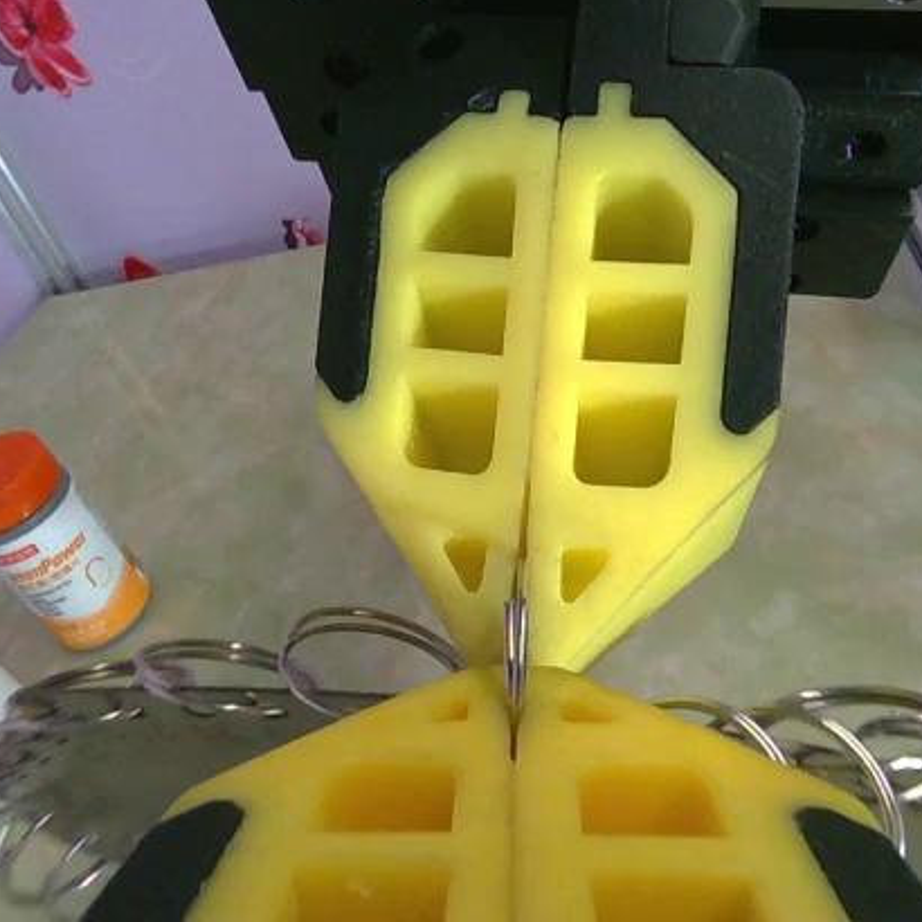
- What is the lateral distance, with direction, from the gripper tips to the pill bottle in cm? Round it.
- 23 cm left
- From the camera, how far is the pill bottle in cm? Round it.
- 39 cm
